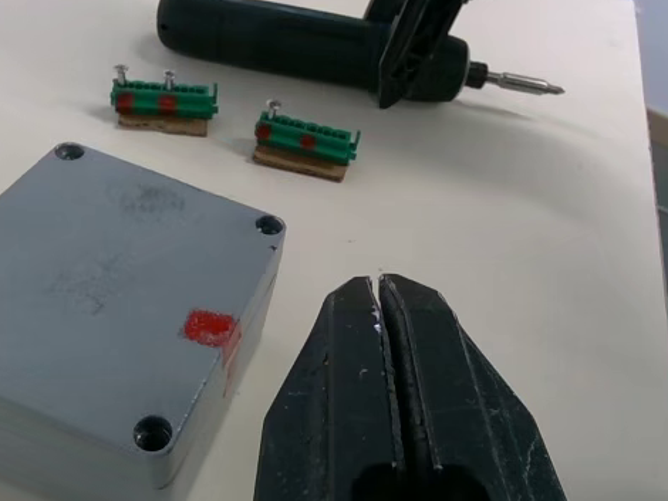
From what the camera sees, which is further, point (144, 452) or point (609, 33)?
point (609, 33)

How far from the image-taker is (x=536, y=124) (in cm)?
34.5

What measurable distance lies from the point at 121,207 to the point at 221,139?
0.405 feet

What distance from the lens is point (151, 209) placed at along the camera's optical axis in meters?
0.16

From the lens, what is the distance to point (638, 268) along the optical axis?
274mm

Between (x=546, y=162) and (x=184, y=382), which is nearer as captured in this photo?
(x=184, y=382)

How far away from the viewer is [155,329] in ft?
0.42

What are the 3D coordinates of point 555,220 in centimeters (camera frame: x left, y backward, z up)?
(-11.2, -28.5, 1.5)

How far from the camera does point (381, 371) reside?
0.07 m

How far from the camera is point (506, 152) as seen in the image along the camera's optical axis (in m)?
0.32

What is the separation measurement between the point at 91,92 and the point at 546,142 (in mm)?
253

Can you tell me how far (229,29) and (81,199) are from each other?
0.558 ft

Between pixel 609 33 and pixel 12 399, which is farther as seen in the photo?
pixel 609 33

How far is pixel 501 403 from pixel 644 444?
175 millimetres

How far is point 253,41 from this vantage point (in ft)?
0.96

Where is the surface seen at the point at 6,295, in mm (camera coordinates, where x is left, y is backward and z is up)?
(76, -127, -10)

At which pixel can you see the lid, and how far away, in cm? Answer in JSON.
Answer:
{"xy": [74, 273], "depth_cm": 13.6}

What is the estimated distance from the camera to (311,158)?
0.27 metres
